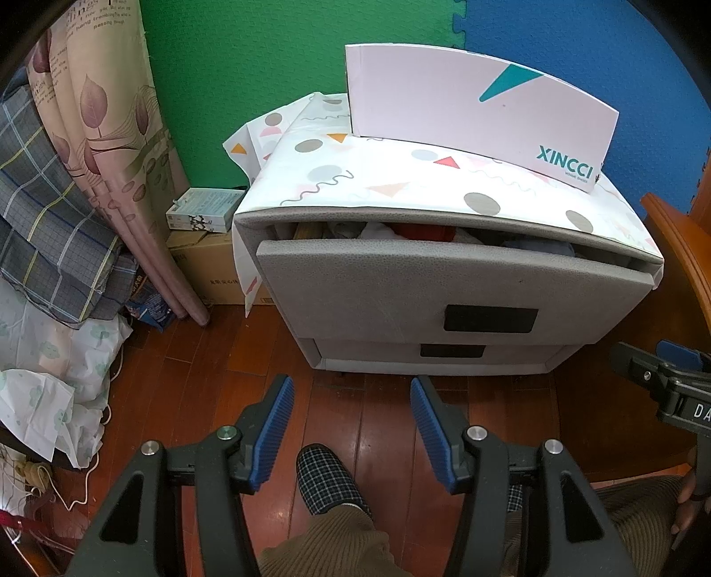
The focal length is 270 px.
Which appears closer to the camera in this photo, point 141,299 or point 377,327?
point 377,327

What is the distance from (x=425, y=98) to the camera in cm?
21.0

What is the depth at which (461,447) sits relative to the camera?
6.8cm

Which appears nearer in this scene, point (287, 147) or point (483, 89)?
point (483, 89)

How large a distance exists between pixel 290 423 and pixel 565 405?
636 mm

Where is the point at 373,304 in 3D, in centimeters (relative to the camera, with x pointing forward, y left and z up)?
(25.7, -2.1, 0.1)

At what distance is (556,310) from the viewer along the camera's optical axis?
0.766 feet

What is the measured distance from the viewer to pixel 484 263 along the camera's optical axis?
0.20 meters

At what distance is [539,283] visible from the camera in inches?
8.11

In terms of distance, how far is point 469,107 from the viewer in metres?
0.20

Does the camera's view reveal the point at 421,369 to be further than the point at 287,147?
Yes

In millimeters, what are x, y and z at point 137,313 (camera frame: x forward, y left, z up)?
(634, 644, -24)

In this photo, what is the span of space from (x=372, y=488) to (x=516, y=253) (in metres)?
0.49

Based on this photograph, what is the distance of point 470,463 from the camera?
6.4 cm

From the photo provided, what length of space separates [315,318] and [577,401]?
0.58 metres

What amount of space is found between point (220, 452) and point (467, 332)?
272 millimetres

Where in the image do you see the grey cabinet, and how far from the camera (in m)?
(445,284), 0.224 m

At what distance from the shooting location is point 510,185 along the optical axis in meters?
0.21
